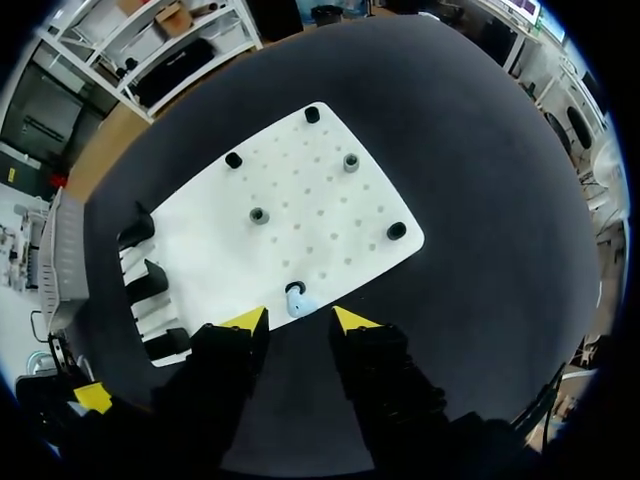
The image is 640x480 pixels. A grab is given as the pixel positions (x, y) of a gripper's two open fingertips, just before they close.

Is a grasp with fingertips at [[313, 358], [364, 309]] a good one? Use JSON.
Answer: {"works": false, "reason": "misses"}

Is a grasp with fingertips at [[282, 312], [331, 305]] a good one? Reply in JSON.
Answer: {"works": true}

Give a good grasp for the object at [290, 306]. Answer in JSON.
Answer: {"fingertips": [[281, 327], [333, 278]]}

